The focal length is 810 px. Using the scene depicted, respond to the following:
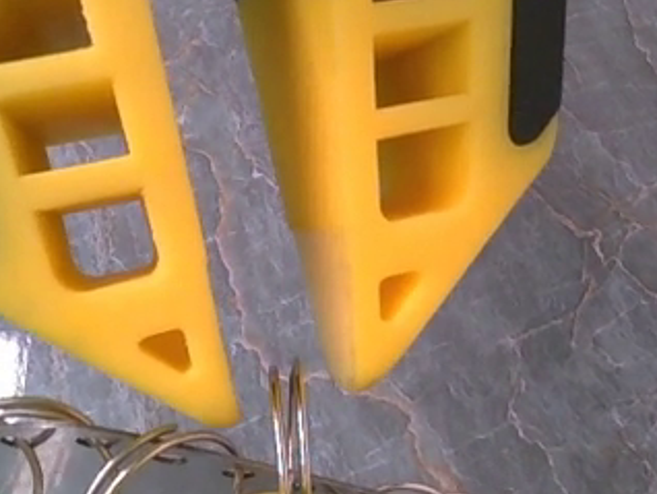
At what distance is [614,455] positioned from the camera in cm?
24.6

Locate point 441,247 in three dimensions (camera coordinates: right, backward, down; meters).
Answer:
(0.013, -0.093, 0.000)

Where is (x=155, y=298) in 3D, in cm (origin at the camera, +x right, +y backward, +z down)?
(-1.8, -8.4, 0.5)

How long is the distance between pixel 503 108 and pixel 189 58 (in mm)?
258

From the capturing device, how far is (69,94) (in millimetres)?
76

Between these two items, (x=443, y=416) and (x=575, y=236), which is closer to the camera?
(x=443, y=416)

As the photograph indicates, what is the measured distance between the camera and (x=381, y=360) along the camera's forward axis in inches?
3.81

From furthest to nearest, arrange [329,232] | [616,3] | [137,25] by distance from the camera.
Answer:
[616,3]
[329,232]
[137,25]

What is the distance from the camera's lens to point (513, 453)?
246 millimetres

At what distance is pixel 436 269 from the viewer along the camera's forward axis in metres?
0.094

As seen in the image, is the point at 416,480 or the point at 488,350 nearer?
the point at 416,480

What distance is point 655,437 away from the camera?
24.9 cm

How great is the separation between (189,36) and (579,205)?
17.1cm

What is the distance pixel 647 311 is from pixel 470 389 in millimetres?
68

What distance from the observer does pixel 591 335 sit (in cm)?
26.6

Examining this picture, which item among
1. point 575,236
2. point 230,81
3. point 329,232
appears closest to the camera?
point 329,232

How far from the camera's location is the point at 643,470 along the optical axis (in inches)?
9.59

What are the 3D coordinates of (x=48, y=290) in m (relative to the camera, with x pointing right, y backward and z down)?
(-0.028, -0.081, 0.004)

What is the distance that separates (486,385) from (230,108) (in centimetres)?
14.4

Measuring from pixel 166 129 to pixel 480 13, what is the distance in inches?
1.37

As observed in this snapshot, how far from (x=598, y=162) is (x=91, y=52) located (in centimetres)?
26.0

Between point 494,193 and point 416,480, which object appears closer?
point 494,193

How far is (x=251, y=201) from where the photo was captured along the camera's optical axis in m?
0.292
